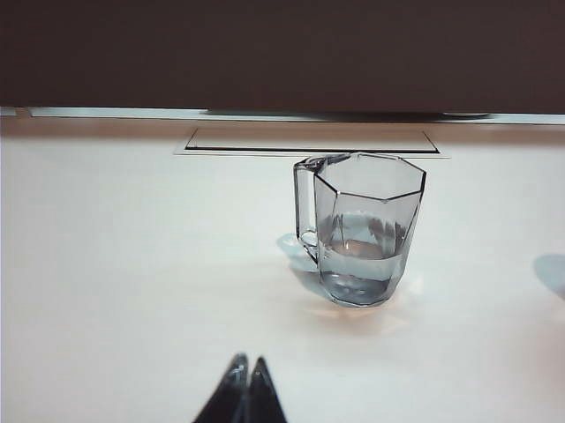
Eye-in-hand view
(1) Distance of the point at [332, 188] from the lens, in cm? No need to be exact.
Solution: 28
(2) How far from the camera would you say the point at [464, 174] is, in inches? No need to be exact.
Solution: 22
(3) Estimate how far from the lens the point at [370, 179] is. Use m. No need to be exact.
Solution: 0.34
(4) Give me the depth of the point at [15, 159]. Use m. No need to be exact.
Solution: 0.59
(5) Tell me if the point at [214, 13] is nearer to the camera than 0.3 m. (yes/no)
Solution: No
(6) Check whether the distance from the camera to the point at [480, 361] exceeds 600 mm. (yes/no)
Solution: No
